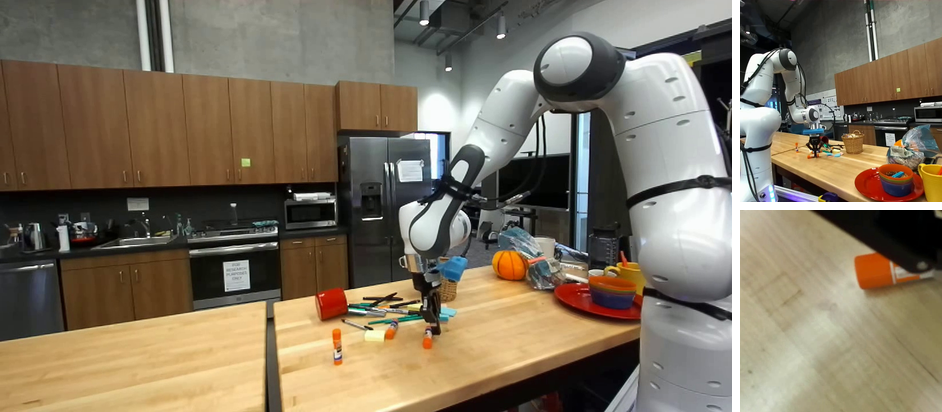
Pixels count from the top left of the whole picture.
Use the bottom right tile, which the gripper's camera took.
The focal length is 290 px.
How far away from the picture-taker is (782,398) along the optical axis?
0.17 meters

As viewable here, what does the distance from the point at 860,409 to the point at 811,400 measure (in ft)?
0.09

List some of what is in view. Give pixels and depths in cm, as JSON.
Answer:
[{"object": "orange-capped glue stick", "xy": [874, 271], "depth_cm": 15.9}]

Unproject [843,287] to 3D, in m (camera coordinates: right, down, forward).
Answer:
(0.002, -0.013, 0.174)

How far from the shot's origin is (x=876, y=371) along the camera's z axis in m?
0.16

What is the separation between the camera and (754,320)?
0.18m

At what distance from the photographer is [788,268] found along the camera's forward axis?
0.600ft

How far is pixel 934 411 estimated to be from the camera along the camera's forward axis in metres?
0.15

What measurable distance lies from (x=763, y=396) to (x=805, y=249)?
0.09 metres

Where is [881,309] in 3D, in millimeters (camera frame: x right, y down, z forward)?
(23, -1, 167)

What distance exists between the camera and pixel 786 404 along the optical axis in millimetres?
173

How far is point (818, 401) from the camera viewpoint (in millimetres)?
169

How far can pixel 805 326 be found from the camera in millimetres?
176

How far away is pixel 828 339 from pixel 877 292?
0.128 feet

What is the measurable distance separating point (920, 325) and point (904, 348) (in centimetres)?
1.6
